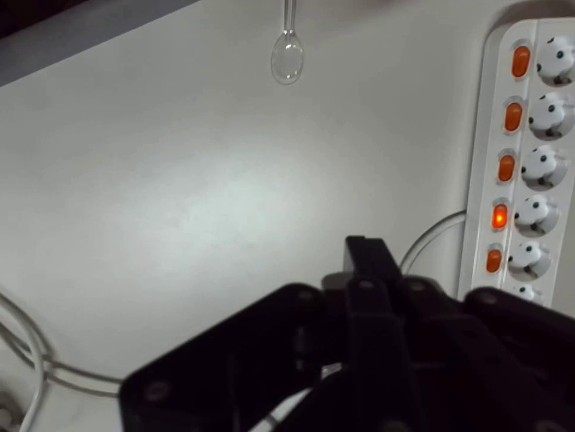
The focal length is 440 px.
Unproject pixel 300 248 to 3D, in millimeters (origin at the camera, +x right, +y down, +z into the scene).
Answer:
(13, 32, 444)

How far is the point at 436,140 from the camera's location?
0.405 meters

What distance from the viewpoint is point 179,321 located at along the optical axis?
1.562 ft

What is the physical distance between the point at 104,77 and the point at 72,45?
3.6 centimetres

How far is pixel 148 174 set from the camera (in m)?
0.417

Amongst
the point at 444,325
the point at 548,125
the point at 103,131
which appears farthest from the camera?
the point at 103,131

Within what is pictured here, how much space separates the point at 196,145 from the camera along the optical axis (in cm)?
40.7

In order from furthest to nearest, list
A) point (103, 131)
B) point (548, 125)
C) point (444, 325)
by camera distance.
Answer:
point (103, 131)
point (548, 125)
point (444, 325)

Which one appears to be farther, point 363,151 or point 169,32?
point 363,151

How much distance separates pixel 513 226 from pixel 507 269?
4.3cm

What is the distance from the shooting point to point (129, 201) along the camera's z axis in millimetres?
427

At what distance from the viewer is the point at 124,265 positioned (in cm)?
45.1

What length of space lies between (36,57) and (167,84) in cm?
11.4

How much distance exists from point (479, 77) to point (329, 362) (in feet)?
1.132

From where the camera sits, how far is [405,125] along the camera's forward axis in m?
0.400

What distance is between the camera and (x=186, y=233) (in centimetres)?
43.9

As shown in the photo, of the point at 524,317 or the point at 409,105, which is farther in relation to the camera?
the point at 409,105

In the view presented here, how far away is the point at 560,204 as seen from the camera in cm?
38.0

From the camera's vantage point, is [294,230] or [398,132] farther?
[294,230]

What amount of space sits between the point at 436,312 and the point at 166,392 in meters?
0.067

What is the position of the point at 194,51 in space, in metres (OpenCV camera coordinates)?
(-0.080, -0.141, 0.378)

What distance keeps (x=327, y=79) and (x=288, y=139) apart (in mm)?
63

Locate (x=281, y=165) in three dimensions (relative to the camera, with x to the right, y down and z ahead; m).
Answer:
(-0.006, -0.047, 0.414)
